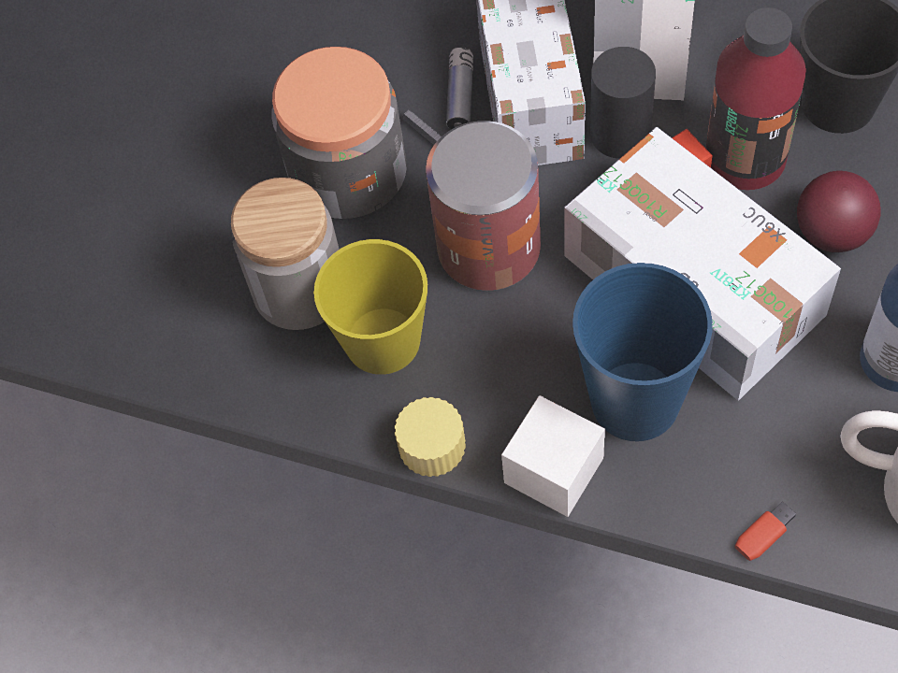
The spot at pixel (x=713, y=258) is how far from the cup at pixel (x=373, y=303)?
A. 238 mm
B. 1460 mm
C. 798 mm
D. 436 mm
A. 238 mm

How far does the ball at pixel (x=838, y=211) sit from the jar at pixel (x=282, y=249)?
A. 575 mm
B. 376 mm
B. 376 mm

Ranking the ball at pixel (x=838, y=211) and the spot at pixel (x=130, y=0) by distance from the camera, which comes out farther?
A. the ball at pixel (x=838, y=211)
B. the spot at pixel (x=130, y=0)
B. the spot at pixel (x=130, y=0)

In this picture, how far from the camera is the spot at pixel (x=539, y=537)?
A. 938 mm
B. 473 mm
C. 1864 mm
C. 1864 mm

For this image, determine the depth of the spot at pixel (x=509, y=302).
A. 584 mm
B. 1107 mm
B. 1107 mm

